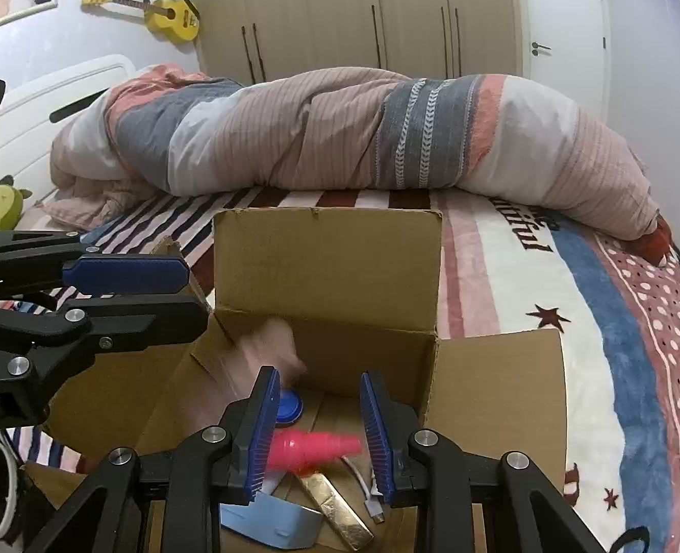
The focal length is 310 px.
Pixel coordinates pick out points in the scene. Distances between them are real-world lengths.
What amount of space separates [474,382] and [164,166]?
2.286 feet

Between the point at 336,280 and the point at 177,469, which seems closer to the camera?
the point at 177,469

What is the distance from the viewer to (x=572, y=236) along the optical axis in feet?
1.41

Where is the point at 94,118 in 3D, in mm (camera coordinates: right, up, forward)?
(-605, 418, 536)

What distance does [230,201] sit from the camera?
0.65 meters

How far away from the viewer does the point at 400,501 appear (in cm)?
6.2

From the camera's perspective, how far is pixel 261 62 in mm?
1714

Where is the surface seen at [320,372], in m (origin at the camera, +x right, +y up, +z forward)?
(-0.015, -0.075, 0.238)

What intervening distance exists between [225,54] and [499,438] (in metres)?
2.42

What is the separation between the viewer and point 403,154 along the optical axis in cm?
47.5

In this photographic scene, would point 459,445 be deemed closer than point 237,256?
Yes

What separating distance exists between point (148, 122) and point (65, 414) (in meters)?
0.69

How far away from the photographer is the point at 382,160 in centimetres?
50.6

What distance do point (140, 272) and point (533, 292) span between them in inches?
15.82

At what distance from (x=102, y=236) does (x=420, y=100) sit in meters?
0.76

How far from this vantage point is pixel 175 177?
23.23 inches

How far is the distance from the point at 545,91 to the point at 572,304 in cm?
35.6

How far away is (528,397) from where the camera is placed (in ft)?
0.38

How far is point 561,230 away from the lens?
0.44m

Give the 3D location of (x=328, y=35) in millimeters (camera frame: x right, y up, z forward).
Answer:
(-33, 1506, 1540)

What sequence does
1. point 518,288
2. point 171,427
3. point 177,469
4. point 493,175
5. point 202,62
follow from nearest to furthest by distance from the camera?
point 177,469
point 171,427
point 518,288
point 493,175
point 202,62

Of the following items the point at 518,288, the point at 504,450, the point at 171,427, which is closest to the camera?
the point at 504,450
